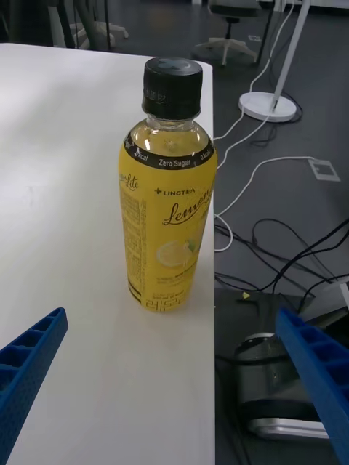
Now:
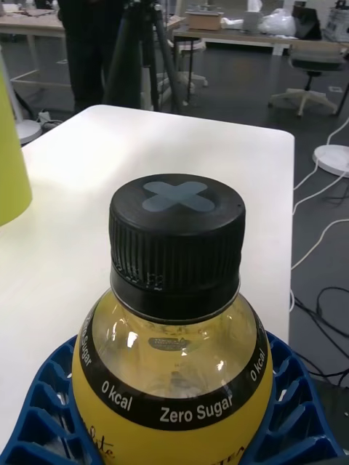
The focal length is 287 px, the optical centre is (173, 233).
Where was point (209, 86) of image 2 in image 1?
[131, 38]
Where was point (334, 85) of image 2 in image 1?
[252, 34]
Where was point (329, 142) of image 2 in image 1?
[251, 89]
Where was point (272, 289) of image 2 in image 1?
hidden
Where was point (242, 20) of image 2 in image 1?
out of view
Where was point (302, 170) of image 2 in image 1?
[230, 118]
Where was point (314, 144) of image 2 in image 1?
[239, 93]
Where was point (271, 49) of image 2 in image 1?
out of view
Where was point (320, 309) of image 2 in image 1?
[255, 239]
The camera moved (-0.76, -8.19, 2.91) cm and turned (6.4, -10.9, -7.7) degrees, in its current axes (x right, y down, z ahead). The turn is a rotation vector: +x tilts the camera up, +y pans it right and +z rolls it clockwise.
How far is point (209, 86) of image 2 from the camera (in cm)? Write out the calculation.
In image 1: (131, 38)
Lens distortion: small
Corrected for the turn = (131, 38) rotated by (-6.4, 10.9, 7.7) degrees = (209, 82)
Shift in y = 82 − 86 = -4 px, too small to triangulate
Depth ≈ 365.8 cm
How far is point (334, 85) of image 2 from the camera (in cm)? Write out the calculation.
In image 1: (252, 34)
Lens distortion: too large to triangulate
Depth ≈ 361.5 cm
